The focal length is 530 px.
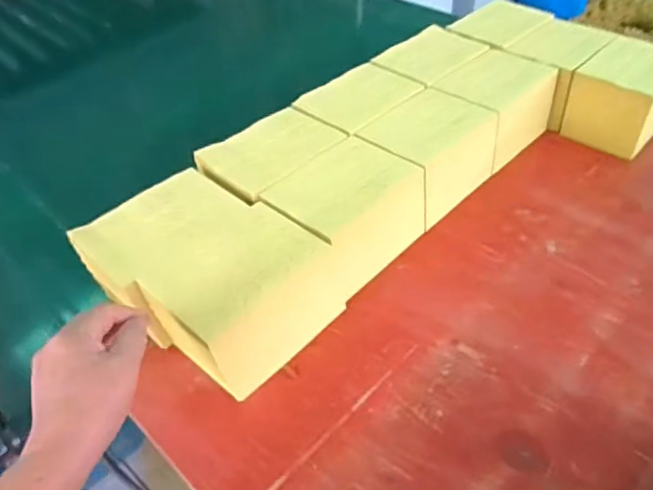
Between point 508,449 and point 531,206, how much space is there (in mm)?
351

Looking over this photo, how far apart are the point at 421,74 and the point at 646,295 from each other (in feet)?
1.407

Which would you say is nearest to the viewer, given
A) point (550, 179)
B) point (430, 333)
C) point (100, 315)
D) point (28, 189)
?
point (100, 315)

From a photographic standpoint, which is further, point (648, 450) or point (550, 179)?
point (550, 179)

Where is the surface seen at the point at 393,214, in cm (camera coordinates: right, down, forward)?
(7.9, -3.6, 62.3)

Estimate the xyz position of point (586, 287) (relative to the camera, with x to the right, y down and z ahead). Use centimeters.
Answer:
(30.5, 5.0, 61.0)

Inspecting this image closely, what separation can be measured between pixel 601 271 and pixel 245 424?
44.4 cm

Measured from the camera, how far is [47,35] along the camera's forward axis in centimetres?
194.7

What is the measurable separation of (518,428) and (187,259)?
1.207 ft

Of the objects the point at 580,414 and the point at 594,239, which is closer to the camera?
the point at 580,414

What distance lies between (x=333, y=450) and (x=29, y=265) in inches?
19.62

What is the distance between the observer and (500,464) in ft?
1.574

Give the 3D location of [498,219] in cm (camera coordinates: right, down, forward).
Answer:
(23.2, -3.5, 70.7)

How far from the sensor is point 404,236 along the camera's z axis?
663 mm

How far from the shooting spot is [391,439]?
508 mm

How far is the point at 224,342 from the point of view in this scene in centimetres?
49.9

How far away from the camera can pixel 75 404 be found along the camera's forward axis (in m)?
0.358

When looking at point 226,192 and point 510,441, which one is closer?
point 510,441

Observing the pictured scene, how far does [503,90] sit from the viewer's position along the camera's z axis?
0.755 meters

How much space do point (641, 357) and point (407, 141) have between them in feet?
1.176

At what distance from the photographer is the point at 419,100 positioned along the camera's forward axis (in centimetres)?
73.4

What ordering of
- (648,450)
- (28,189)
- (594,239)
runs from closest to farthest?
(648,450)
(594,239)
(28,189)

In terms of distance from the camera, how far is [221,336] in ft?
1.626
